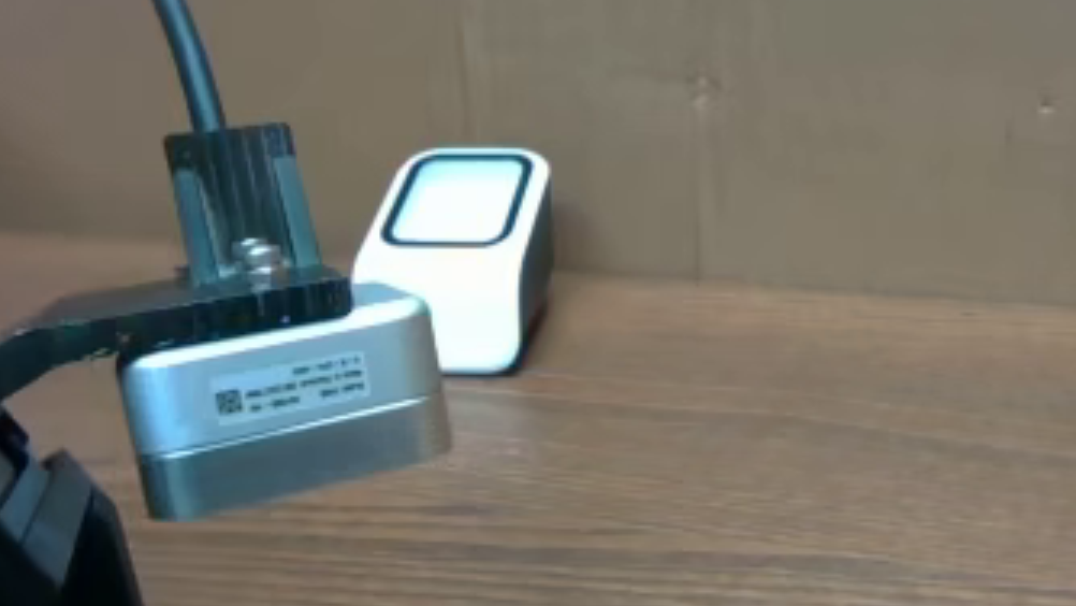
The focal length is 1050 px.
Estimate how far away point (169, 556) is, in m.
0.419
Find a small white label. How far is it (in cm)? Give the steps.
Pixel: (314, 381)
Edge pixels: (213, 402), (365, 374)
Size in the image = sqrt((365 - 213)**2 + (402 - 374)**2) = 155 px
Real size ~ 2.0 cm
Distance = focal length * real size / size in the image = 1050 * 2.0 / 155 = 13.5 cm
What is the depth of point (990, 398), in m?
0.513
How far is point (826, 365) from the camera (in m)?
0.547
